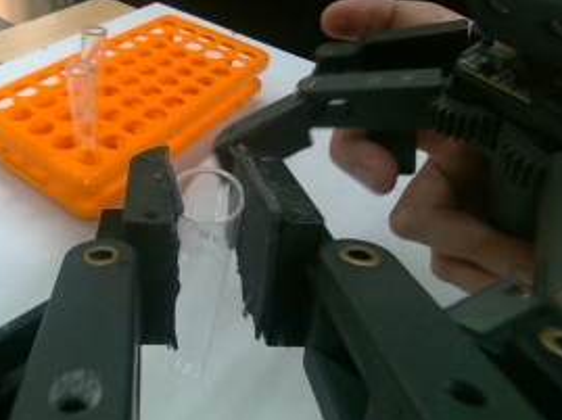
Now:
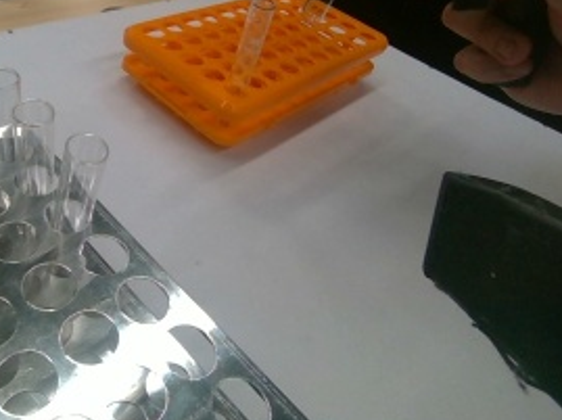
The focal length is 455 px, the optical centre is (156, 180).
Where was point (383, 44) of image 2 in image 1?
[264, 60]
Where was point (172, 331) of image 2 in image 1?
out of view
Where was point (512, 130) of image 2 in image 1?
hidden
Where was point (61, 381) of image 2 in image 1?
out of view
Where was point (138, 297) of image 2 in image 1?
out of view
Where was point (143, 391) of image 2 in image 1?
out of view
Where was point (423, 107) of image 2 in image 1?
hidden
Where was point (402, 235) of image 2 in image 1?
hidden
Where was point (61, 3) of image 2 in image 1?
out of view
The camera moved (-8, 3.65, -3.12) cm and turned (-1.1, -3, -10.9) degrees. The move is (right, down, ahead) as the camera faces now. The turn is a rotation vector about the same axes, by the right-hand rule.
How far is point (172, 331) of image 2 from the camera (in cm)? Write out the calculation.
Match in image 1: out of view, so can't triangulate
Depth by eye: about 15.3 cm
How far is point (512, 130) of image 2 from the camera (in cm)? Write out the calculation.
Match in image 1: hidden, so can't triangulate
Depth by eye: about 44.7 cm
